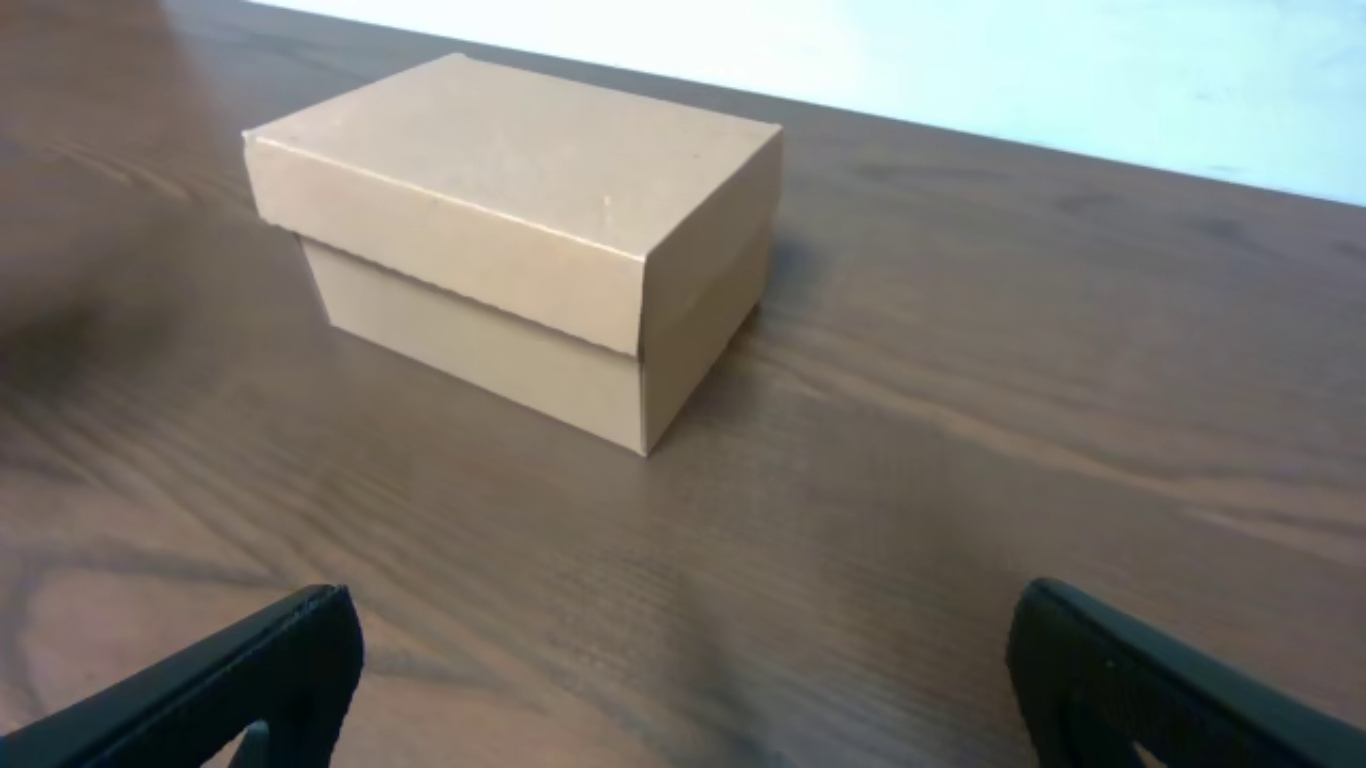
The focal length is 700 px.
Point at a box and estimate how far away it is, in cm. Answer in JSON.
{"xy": [528, 212], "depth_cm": 24.8}
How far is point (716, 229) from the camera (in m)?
0.278
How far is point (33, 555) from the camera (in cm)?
26.1
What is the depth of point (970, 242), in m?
0.436
